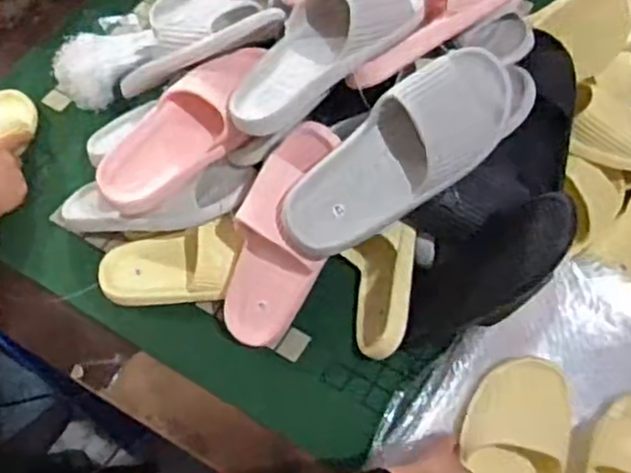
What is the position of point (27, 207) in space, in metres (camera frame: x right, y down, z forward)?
(-0.386, -0.035, 0.916)

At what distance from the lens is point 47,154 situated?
95.6 cm

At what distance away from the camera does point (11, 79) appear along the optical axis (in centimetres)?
106.0

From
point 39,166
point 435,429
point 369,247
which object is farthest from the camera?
point 39,166

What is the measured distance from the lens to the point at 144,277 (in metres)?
0.838

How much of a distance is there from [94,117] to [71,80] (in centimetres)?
5.6

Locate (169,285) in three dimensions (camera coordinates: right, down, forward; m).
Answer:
(-0.180, 0.064, 0.832)

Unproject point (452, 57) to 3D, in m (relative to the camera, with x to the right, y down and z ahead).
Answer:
(0.137, -0.177, 0.705)

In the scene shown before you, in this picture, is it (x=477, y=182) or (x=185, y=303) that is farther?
(x=185, y=303)

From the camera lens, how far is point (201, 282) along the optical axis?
2.650ft

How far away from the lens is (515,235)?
2.373 ft

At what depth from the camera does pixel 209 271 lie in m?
0.801

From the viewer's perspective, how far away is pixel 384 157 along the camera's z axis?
692 mm

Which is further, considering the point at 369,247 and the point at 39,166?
the point at 39,166

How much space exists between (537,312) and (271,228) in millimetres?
315

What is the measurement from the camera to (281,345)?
80.4 cm

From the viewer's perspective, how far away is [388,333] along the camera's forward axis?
760 mm

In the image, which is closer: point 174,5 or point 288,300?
point 288,300

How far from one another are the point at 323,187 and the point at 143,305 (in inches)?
11.38

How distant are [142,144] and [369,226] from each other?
0.281 metres

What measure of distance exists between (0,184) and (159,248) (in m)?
0.223

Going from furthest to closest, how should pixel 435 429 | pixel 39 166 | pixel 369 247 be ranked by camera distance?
pixel 39 166 → pixel 369 247 → pixel 435 429

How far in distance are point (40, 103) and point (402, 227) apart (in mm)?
564
